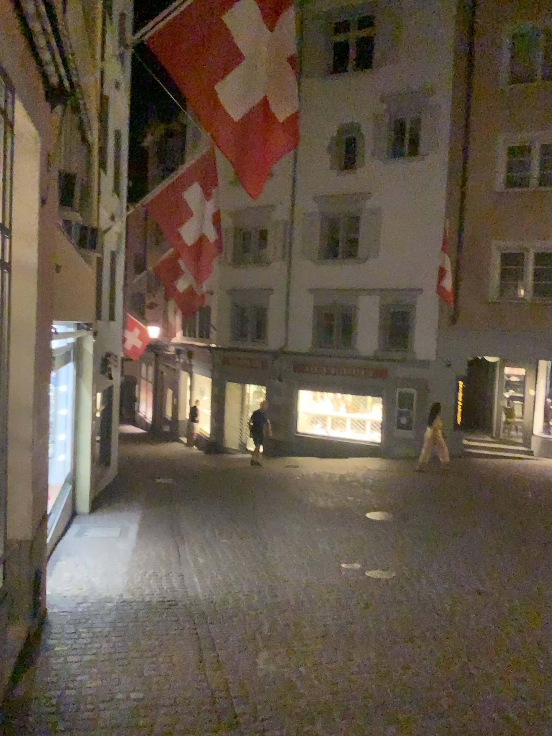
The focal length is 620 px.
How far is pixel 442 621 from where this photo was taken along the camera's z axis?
472 cm

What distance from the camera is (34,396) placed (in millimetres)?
4379

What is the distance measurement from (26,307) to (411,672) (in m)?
3.43

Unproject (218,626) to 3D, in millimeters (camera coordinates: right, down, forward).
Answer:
(-421, 1991, 4594)

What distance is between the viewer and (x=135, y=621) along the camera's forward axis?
15.3ft

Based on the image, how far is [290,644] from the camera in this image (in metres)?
4.28

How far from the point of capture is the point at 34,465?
14.3ft

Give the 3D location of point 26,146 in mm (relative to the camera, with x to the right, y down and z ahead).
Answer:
(-1434, -1228, 3545)

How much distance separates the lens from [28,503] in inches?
164

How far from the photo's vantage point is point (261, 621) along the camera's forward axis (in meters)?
4.70

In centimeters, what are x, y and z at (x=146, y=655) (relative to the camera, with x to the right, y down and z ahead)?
(-85, 196, 409)

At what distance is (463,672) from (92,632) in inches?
101

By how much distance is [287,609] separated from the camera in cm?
494

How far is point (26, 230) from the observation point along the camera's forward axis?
398 centimetres
